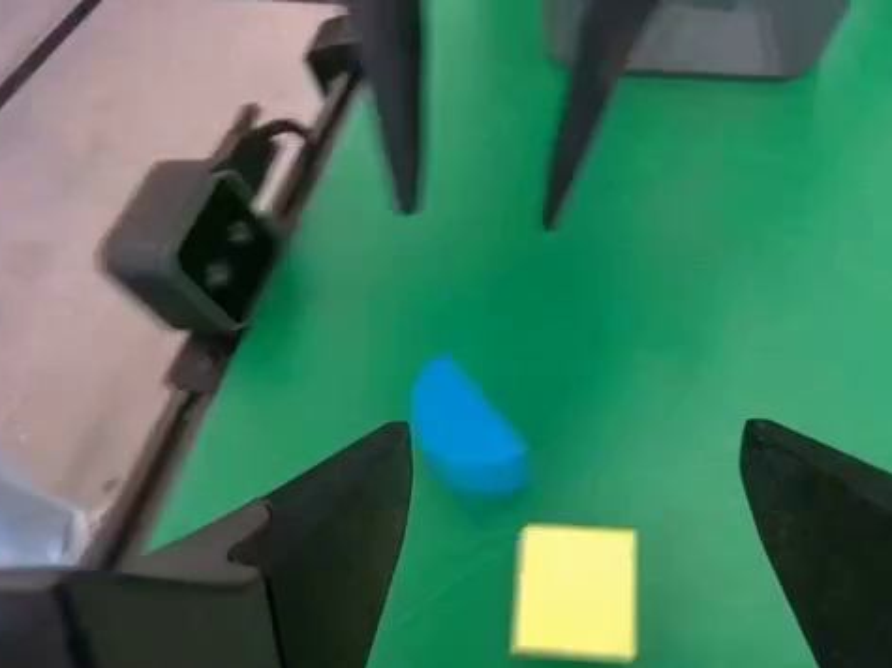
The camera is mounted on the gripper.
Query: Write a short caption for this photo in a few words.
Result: Blue and yellow blocks on a green surface
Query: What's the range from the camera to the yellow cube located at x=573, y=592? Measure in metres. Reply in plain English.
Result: Close to 0.161 m.
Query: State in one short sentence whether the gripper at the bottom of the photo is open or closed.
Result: The gripper is open.
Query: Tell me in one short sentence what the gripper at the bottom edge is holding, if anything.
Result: The gripper isn't holding anything.
